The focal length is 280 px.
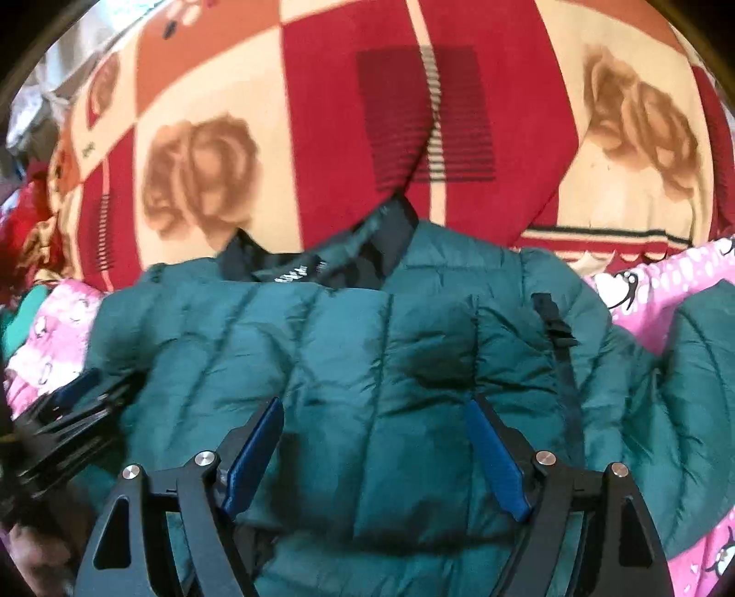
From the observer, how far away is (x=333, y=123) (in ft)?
0.645

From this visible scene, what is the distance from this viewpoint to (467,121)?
0.588ft

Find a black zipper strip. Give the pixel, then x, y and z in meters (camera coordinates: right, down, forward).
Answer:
[565, 368], at (0.099, 0.022, 0.118)

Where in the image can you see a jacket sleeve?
(689, 368)

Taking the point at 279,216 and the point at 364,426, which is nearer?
the point at 364,426

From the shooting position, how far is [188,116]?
0.671ft

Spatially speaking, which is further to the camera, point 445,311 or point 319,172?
point 319,172

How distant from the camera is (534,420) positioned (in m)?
0.109

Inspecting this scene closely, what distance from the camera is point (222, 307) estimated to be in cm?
17.0

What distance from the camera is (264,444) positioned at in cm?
9.0

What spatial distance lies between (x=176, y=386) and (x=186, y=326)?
48mm

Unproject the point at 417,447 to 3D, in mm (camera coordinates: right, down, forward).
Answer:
(21, 54, 118)

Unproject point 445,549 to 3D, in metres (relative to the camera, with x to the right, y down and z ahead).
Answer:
(0.033, 0.097, 0.092)

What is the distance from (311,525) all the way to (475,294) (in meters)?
0.157

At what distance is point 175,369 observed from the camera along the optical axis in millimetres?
141

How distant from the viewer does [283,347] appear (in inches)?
5.88

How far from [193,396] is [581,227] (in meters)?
0.313

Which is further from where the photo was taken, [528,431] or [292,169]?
[292,169]

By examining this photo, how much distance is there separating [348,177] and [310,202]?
0.040m
